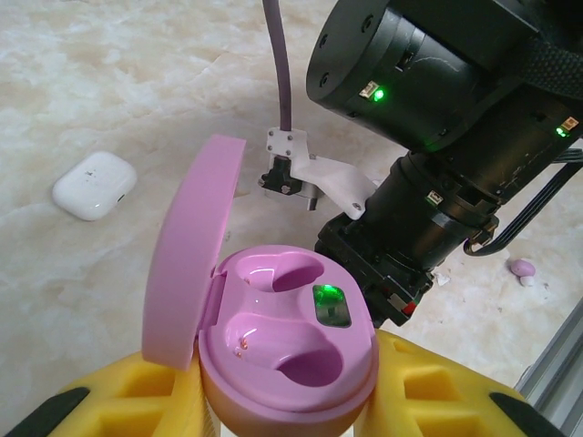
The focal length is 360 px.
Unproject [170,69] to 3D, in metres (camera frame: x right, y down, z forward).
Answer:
(-0.125, -0.166, 0.389)

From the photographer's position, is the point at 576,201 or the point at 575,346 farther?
the point at 576,201

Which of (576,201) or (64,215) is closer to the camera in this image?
(64,215)

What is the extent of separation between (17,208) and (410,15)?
11.63 inches

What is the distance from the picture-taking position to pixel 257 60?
1.417 ft

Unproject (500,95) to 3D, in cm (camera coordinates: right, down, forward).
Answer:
(8.5, -5.0, 13.9)

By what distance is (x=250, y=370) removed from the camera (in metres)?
0.067

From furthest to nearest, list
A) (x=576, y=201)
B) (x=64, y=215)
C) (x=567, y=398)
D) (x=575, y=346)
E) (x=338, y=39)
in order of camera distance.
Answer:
(x=576, y=201)
(x=575, y=346)
(x=567, y=398)
(x=64, y=215)
(x=338, y=39)

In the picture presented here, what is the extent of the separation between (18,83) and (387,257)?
14.38 inches

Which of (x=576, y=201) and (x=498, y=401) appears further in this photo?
(x=576, y=201)

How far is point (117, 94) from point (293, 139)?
0.228 metres

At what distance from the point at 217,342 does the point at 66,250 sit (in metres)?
0.243

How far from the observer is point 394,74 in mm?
129

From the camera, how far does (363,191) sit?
0.221m

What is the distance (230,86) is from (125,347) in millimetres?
286

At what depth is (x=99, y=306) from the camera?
25.0 cm

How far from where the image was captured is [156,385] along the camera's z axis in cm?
7.0

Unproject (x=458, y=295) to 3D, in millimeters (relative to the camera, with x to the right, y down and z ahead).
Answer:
(158, 68, 326)

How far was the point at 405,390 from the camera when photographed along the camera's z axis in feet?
0.226

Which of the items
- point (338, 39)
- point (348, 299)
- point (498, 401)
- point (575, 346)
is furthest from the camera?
point (575, 346)

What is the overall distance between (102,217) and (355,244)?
0.654ft

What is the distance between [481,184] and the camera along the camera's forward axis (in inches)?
6.58

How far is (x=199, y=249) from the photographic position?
5.9 cm
